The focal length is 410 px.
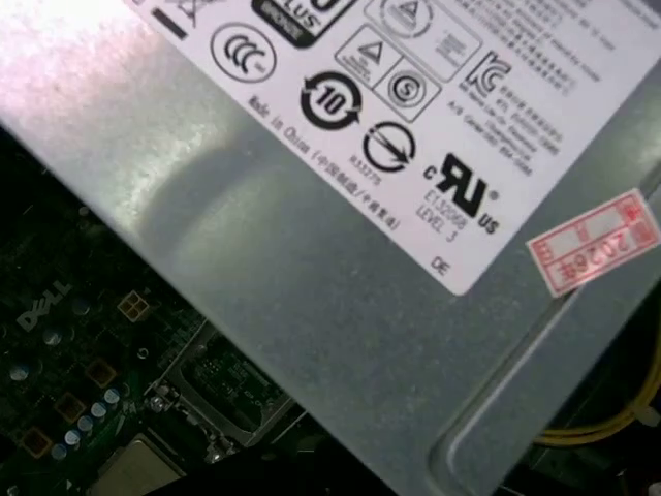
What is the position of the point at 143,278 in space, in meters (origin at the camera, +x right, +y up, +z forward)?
(-0.084, -0.011, 0.181)

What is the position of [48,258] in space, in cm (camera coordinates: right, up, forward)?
(-12.6, -0.3, 17.9)

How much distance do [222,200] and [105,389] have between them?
167mm

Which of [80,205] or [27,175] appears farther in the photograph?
[80,205]

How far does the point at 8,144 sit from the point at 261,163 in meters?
0.157

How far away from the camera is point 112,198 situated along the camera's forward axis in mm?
43

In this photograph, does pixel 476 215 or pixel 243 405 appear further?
pixel 243 405

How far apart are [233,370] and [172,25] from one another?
0.158 m

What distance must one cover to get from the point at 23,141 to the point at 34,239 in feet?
0.551

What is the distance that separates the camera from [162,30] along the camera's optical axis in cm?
4.6

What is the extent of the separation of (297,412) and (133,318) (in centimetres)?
8.1

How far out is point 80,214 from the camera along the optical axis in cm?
18.1

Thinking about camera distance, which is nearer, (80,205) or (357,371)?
(357,371)

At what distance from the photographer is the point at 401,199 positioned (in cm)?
4.5

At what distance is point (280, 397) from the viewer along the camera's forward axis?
0.180m

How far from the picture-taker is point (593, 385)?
195 millimetres

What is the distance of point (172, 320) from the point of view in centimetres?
18.1

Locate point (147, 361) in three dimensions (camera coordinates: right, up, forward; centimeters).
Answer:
(-8.1, -4.7, 17.8)

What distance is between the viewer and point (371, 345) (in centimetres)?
4.4

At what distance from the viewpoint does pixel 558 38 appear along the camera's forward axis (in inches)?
1.91

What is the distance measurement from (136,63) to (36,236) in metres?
0.174

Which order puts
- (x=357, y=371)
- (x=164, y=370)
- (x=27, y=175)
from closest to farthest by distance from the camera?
(x=357, y=371) → (x=27, y=175) → (x=164, y=370)

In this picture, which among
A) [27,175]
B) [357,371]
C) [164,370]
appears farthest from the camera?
[164,370]
